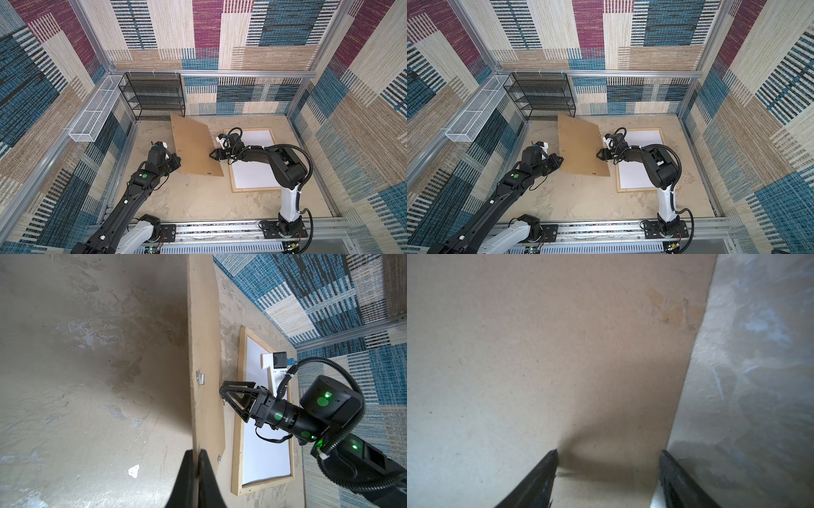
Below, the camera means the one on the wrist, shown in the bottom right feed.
**Question:** Does the brown backing board near (561,352) lie on the left-hand or right-hand side of the gripper?
**Answer:** Left.

**Question:** Robot, how far forward along the gripper's axis is the brown backing board near (561,352) from your fingertips?
**Answer:** 3.9 centimeters.

